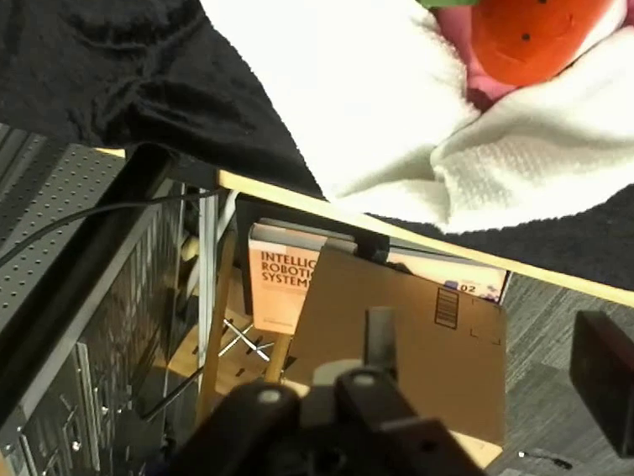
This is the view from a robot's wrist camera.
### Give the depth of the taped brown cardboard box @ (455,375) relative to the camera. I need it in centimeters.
90.4 centimeters

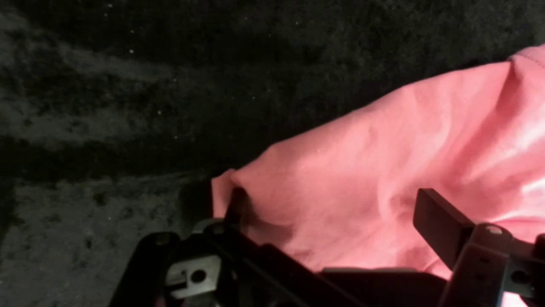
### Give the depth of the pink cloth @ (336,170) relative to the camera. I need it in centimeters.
14.7 centimeters

